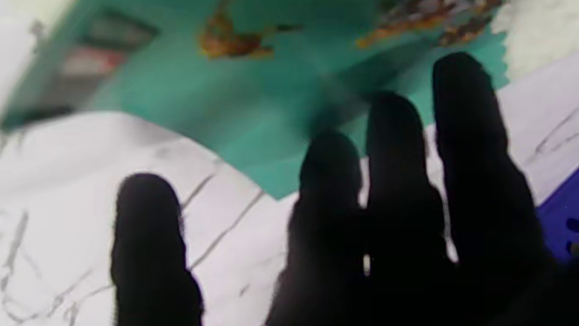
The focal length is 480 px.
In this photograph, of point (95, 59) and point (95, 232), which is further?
point (95, 232)

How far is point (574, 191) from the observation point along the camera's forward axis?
283mm

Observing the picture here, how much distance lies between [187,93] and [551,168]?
22.7 cm

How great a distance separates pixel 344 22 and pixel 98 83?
6.4cm

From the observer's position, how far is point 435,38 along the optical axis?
146 millimetres

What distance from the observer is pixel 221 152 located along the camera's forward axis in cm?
15.3

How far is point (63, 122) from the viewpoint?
12.5 centimetres

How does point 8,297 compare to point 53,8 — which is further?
point 8,297

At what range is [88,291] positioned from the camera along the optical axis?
0.603ft

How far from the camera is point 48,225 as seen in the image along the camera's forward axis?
151 mm

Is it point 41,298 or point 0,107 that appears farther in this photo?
point 41,298

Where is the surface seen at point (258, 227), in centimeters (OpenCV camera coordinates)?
(-1.1, 2.5, 19.2)

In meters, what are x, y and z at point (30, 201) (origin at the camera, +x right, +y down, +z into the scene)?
(-0.069, 0.010, 0.142)

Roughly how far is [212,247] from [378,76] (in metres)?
0.092

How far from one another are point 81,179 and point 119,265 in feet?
0.140

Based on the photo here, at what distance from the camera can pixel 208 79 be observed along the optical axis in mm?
129

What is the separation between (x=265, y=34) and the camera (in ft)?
0.405

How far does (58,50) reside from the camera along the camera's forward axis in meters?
0.110

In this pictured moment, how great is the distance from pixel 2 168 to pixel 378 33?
10.5 cm

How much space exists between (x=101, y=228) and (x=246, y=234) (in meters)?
0.053

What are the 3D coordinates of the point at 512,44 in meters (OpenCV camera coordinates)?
(0.081, -0.043, 0.162)
